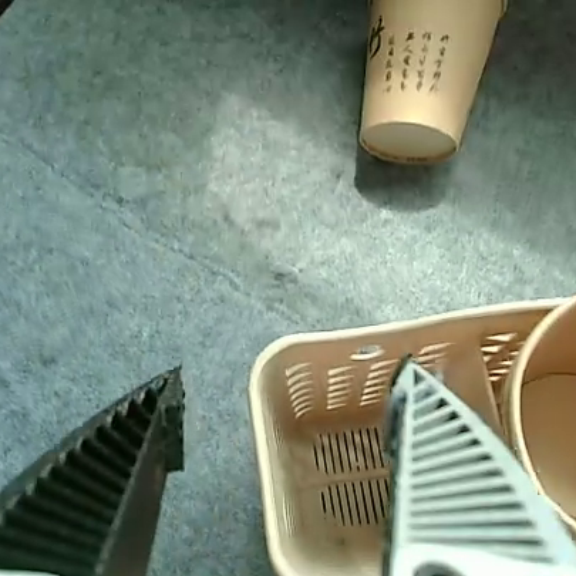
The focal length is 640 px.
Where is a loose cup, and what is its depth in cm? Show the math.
Position in the image: (427, 56)
Edge pixels: (367, 55), (486, 64)
Apparent size = √((486 - 367)² + (64 - 55)²) = 119 px
Real size ≈ 6.3 cm
Depth = focal length · real size / apparent size = 640 · 6.3 / 119 = 33.9 cm
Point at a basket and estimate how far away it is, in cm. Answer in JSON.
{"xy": [461, 364], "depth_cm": 22.0}
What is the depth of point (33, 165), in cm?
41.9
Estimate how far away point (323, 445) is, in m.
0.338
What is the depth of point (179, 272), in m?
0.381
